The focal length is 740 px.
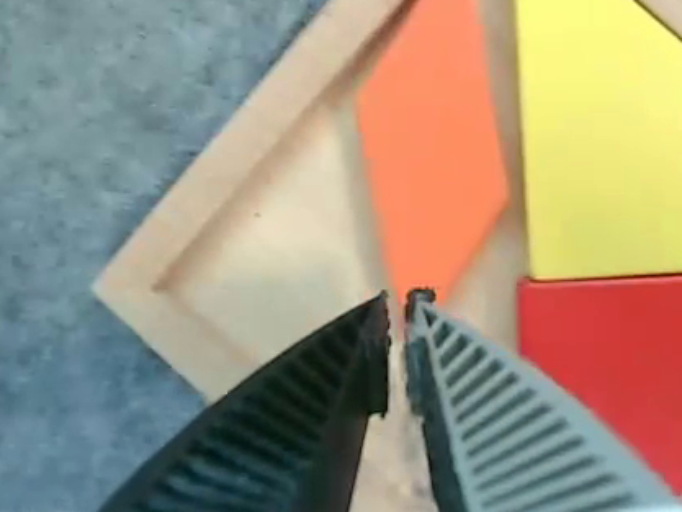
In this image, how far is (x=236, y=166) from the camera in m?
0.15

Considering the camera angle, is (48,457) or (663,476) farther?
(48,457)

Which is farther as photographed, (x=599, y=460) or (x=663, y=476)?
(x=663, y=476)

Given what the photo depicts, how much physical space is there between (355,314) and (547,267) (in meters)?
0.04

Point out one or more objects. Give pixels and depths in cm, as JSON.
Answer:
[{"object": "yellow triangle", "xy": [656, 131], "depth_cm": 13.0}, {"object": "square wooden tray", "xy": [305, 89], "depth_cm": 14.2}]

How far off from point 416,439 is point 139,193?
7.6cm

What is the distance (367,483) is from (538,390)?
60 mm

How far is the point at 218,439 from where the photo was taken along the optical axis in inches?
3.83

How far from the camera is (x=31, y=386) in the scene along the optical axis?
6.60 inches

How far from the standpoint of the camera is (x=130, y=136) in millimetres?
157

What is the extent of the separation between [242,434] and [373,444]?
0.06 meters

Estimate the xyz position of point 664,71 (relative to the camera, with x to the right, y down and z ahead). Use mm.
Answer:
(59, -34, 128)

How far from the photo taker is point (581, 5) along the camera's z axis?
0.426 ft

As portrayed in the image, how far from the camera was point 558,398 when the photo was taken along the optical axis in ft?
0.32

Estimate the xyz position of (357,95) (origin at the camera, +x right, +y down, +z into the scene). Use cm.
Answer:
(0.3, -3.0, 13.8)

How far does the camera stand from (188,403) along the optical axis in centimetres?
16.2

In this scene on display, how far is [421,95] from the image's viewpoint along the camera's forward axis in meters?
0.14

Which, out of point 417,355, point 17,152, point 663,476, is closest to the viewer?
point 417,355
